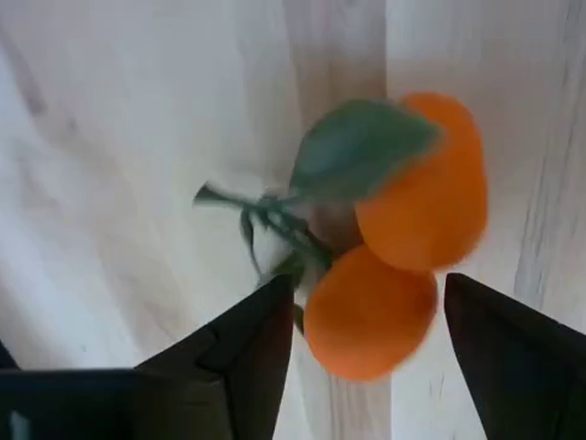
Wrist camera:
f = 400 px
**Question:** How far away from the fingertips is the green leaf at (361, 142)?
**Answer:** About 4.1 centimetres straight-line.

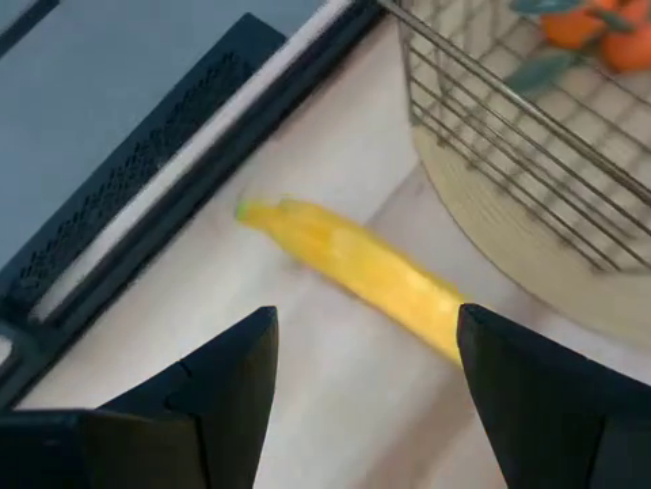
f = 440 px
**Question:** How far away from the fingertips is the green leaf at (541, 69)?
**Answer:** About 28.9 centimetres straight-line.

